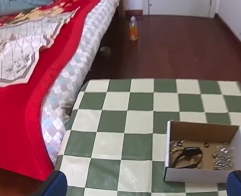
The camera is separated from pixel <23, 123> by 55 centimeters.
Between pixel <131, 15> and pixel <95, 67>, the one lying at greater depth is pixel <131, 15>.
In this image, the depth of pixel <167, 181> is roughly 40 centimeters.
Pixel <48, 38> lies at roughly 85 centimeters from the camera.
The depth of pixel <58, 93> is 63 centimeters.
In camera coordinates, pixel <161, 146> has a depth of 46 centimeters.
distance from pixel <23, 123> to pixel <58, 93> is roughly 16 centimeters
